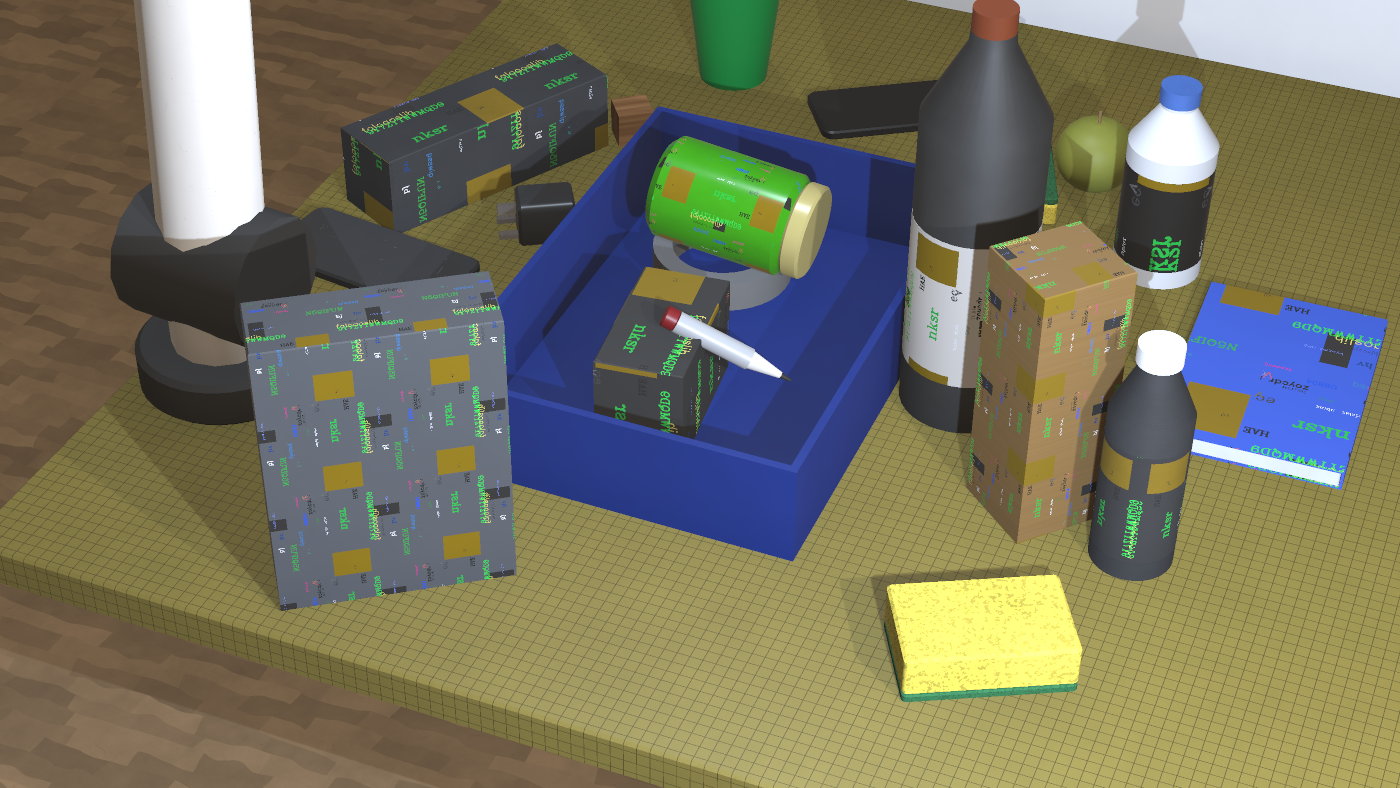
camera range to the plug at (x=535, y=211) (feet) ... 6.1
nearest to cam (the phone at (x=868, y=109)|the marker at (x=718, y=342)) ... marker
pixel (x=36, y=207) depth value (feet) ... 11.8
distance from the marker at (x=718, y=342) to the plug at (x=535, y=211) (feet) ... 0.9
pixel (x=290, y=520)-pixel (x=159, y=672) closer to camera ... pixel (x=290, y=520)
